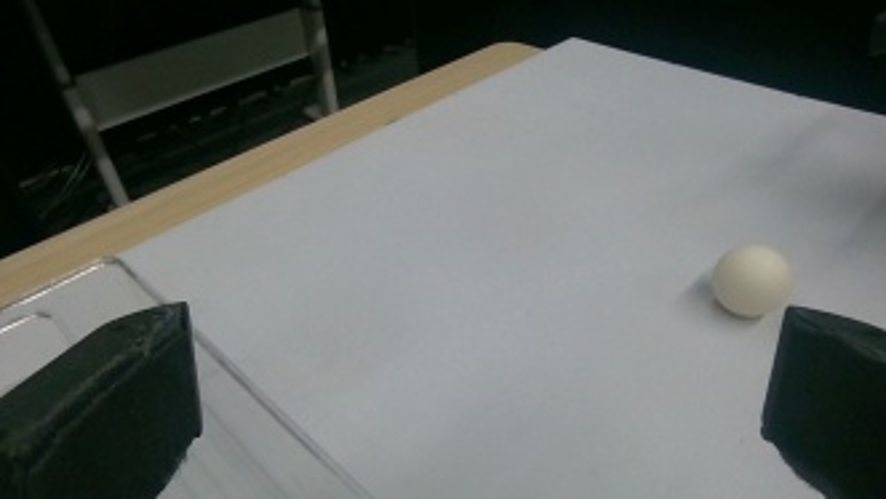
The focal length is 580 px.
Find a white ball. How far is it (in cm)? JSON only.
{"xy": [753, 284], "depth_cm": 31.0}
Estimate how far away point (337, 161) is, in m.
0.50
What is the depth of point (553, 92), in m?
0.57
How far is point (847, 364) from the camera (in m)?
0.07
